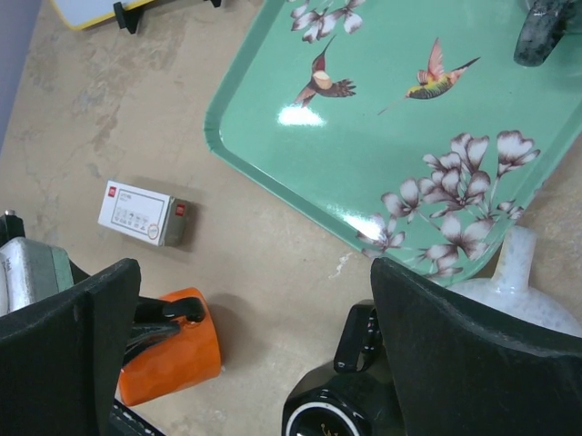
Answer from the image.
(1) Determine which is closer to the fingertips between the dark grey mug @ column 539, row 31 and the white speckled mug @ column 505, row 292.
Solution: The white speckled mug.
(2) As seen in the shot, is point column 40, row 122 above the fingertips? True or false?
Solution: True.
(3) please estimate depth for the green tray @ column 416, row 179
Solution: About 318 millimetres.
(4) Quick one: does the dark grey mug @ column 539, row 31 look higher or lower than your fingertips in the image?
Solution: Higher.
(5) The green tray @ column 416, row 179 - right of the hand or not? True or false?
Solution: True.
